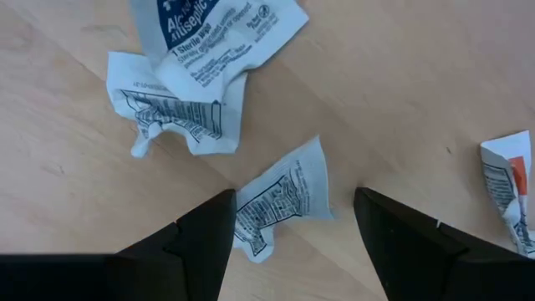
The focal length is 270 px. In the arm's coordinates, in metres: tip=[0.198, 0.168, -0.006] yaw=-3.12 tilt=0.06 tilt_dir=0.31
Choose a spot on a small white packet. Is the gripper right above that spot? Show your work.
Small white packet: at (206, 122)
Spot straight below the gripper: (295, 197)
Gap right in the picture: about -0.032 m
Gap up in the picture: about 0.032 m
Picture right, in the arm's axes = (cos(yaw), sin(yaw)) = (cos(-3.12), sin(-3.12)) = (-1.000, -0.022)
Picture up, in the arm's axes = (-sin(yaw), cos(yaw)) = (0.022, -1.000)
Move = gap right * picture right + gap up * picture up = -0.032 * (-1.000, -0.022) + 0.032 * (0.022, -1.000) = (0.033, -0.031) m
Target = tip + move = (0.198, 0.168) + (0.033, -0.031) = (0.231, 0.137) m
Distance to move = sqrt(0.033^2 + (-0.031)^2) = 0.045 m
Lined up (within 0.02 m)? 0.045 >= 0.02, so no
